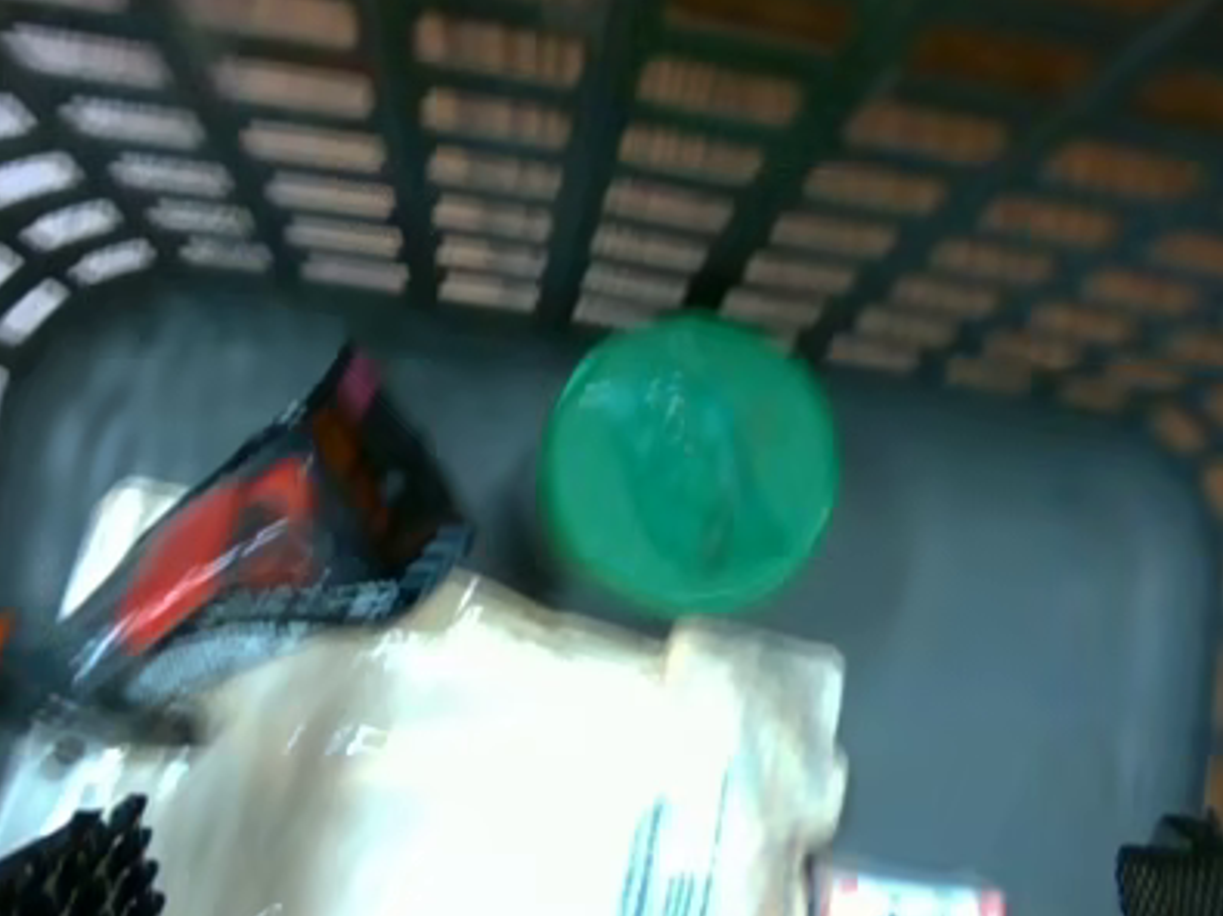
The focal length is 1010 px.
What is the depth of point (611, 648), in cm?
29.6
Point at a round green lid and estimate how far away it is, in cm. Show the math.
Pixel: (685, 468)
Endpoints: (559, 400), (822, 531)
Apparent size = √((822 − 559)² + (531 − 400)²) = 294 px
Real size ≈ 6.5 cm
Distance = focal length × real size ÷ apparent size = 1010 × 6.5 ÷ 294 = 22.3 cm
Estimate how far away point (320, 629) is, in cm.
26.9
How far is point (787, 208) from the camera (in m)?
0.20
